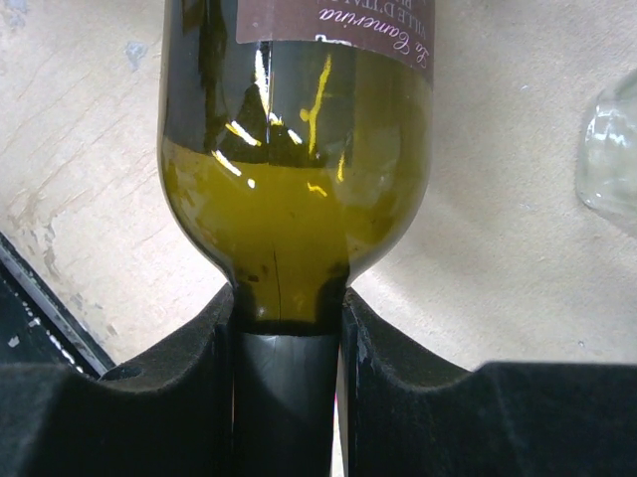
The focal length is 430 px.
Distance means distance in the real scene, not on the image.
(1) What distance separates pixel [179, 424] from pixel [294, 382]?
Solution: 46 mm
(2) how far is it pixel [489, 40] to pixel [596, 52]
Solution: 45 mm
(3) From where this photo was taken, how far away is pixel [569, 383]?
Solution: 35 mm
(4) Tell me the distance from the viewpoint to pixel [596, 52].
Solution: 199 mm
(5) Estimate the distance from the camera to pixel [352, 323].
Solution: 105 mm
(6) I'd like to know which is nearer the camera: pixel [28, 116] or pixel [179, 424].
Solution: pixel [179, 424]
